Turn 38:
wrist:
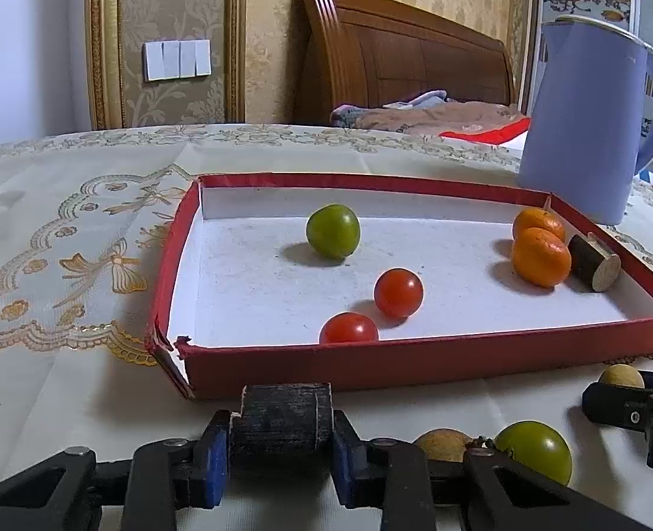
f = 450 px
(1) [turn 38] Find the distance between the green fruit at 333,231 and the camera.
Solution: Its depth is about 276 millimeters.
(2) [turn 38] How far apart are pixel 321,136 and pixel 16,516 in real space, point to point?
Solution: I get 600 millimeters.
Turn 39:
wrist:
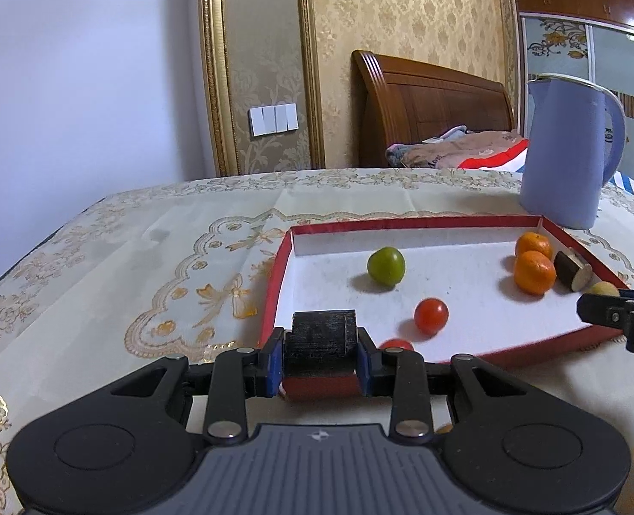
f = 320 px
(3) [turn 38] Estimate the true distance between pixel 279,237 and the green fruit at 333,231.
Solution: About 49 millimeters.
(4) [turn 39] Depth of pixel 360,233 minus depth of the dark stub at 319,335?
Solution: 199 millimeters behind.
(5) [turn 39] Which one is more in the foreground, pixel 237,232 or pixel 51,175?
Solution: Pixel 237,232 sits closer.
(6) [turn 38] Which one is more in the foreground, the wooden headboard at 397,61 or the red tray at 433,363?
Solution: The red tray, by the look of it.
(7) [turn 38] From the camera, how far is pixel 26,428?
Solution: Pixel 26,428 sits about 142 millimeters away.
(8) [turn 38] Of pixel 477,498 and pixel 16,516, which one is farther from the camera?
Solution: I'd go with pixel 477,498.
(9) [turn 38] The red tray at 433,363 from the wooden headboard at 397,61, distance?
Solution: Around 1497 millimeters, point to point.
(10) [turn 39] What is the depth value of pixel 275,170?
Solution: 1027 millimeters or so.
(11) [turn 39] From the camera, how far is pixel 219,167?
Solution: It's 886 millimeters away.
